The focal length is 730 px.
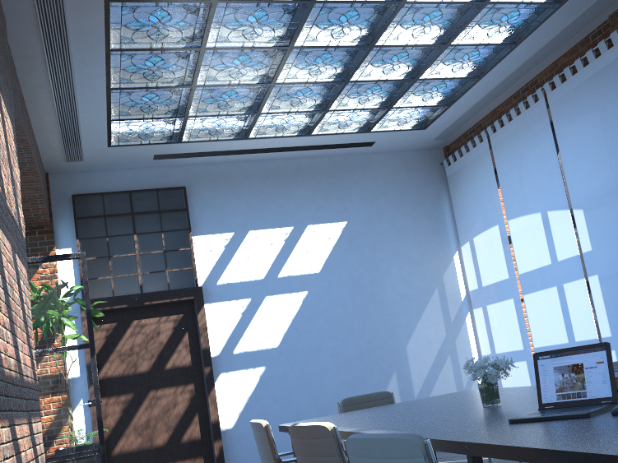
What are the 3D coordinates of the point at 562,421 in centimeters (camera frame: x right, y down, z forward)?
(103, 77, 291)

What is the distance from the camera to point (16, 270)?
4.32 meters

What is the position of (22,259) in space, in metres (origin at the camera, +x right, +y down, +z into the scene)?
(-1.82, 0.18, 4.72)

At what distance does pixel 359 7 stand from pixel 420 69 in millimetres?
1618

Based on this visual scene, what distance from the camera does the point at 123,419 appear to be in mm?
8429

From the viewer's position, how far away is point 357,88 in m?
7.64

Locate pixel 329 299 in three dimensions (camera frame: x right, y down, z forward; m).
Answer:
(0.26, 0.87, 9.31)

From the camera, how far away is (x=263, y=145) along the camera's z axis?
353 inches

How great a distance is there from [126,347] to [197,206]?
192 centimetres

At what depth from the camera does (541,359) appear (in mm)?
3381

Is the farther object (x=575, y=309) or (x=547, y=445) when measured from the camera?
(x=575, y=309)

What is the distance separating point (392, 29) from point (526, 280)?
3539 millimetres

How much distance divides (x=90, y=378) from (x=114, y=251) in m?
3.02

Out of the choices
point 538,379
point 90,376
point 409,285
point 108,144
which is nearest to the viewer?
point 538,379

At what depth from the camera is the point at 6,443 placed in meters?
3.19

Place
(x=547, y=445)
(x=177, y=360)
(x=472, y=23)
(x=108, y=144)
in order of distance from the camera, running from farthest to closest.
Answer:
(x=177, y=360)
(x=108, y=144)
(x=472, y=23)
(x=547, y=445)

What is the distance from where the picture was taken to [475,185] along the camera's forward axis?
9309 mm

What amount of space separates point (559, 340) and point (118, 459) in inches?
201

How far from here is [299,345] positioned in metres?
9.08

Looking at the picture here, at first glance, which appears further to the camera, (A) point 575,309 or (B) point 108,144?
(B) point 108,144

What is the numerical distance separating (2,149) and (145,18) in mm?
1861

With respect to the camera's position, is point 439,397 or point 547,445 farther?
point 439,397

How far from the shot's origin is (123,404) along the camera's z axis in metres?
8.47
